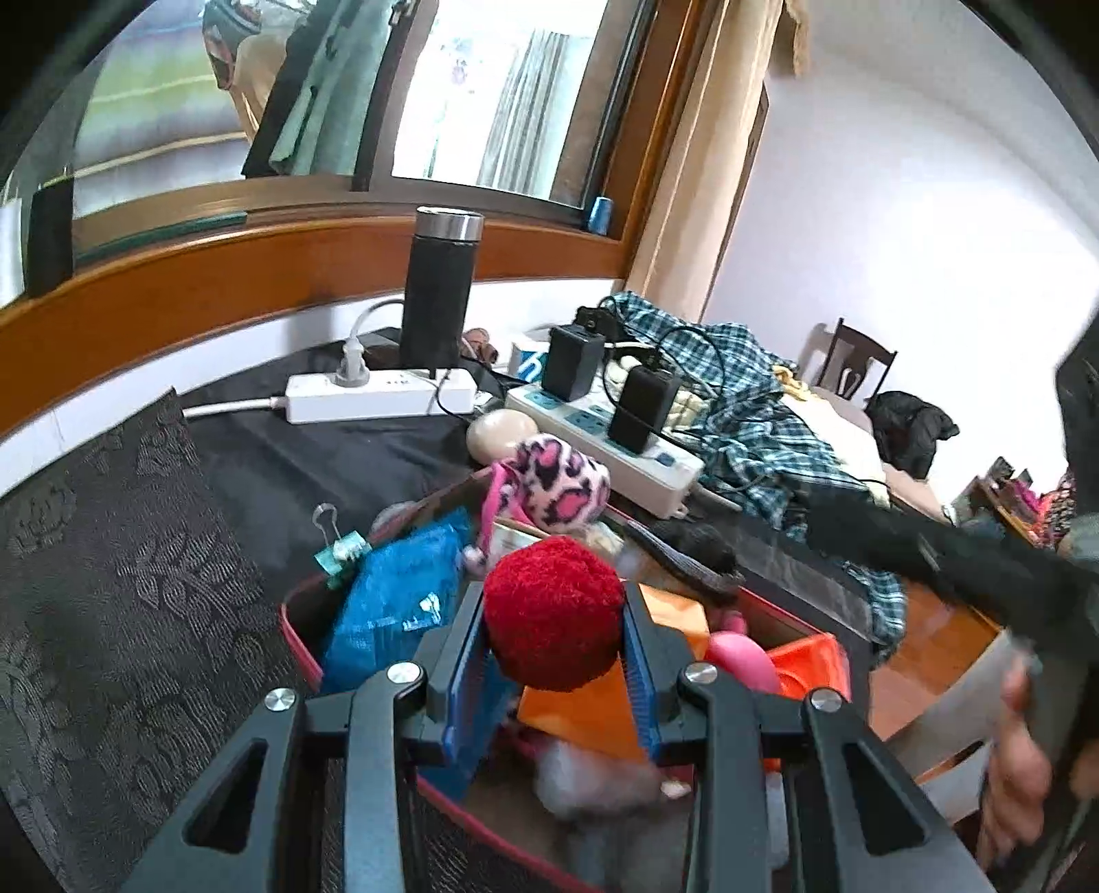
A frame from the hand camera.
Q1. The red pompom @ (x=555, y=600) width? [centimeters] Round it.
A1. 4 centimeters.

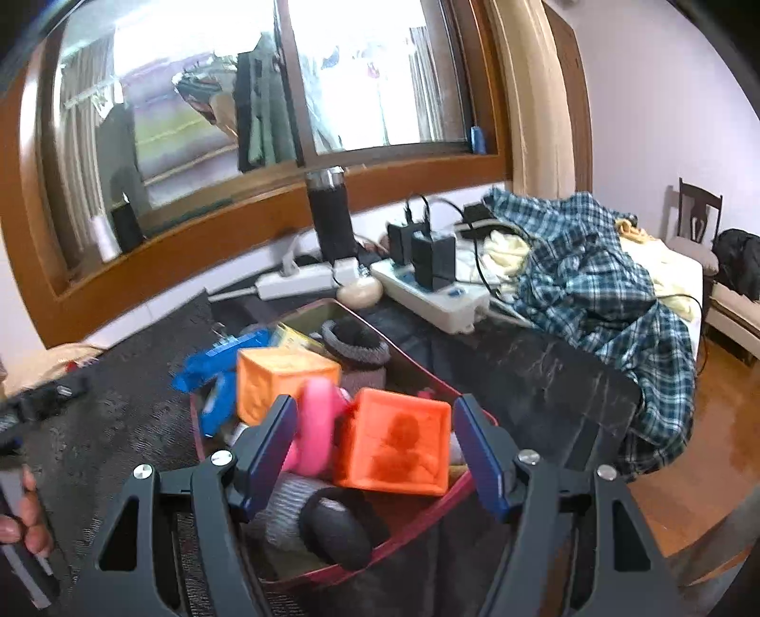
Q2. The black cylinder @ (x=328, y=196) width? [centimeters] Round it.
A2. 7 centimeters.

